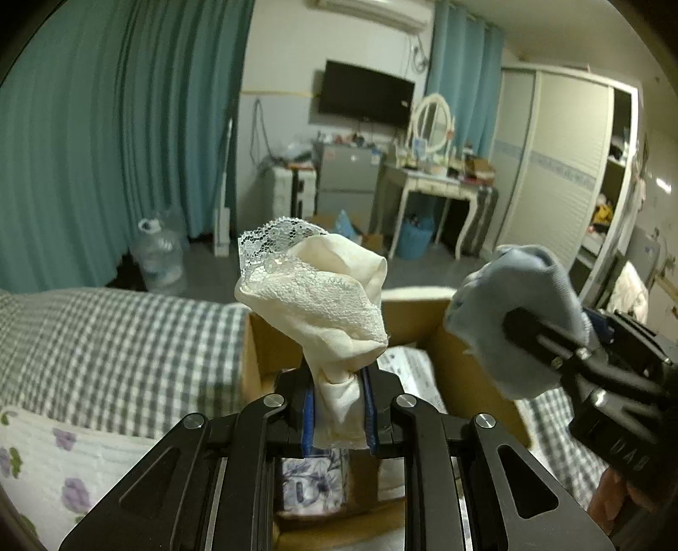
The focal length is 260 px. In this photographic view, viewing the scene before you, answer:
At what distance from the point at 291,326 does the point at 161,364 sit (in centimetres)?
26.2

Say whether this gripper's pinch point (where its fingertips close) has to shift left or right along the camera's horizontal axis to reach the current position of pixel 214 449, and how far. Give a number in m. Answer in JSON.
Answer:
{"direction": "left", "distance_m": 0.036}

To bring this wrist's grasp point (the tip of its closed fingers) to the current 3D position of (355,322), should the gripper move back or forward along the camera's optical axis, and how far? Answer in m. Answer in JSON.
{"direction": "back", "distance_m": 0.045}

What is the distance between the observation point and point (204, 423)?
62mm

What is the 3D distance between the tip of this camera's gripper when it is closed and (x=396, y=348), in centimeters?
16.0

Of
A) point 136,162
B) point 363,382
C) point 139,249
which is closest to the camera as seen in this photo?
point 363,382

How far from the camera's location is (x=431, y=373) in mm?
259

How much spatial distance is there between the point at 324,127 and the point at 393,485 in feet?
6.490

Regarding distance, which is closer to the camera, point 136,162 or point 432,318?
point 432,318

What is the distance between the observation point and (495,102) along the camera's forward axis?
1.729 meters

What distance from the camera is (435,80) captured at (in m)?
1.563

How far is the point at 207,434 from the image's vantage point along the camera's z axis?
2.34 inches

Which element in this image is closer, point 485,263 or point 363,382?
point 363,382

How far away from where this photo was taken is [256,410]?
0.236 ft

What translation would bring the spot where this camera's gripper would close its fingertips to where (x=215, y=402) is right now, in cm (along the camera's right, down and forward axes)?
(-12.8, 8.8, 10.2)

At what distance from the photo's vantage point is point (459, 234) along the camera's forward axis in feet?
6.963

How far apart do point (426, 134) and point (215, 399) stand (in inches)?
89.38

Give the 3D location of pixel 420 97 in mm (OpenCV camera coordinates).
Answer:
(680, -1537, 1672)

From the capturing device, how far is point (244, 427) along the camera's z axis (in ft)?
0.209

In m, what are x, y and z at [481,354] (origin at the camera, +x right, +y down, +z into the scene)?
(0.080, 0.039, 0.127)

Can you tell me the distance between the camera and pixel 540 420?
0.815 ft

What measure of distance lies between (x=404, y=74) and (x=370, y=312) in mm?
2273

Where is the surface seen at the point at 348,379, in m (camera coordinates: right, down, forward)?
(0.004, 0.034, 0.089)

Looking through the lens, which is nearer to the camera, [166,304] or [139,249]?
[166,304]

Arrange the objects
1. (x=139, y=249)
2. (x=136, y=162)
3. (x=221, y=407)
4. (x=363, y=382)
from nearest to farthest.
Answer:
(x=363, y=382), (x=221, y=407), (x=139, y=249), (x=136, y=162)

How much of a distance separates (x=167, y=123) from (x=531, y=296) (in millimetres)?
2074

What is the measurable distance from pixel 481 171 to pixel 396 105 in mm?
885
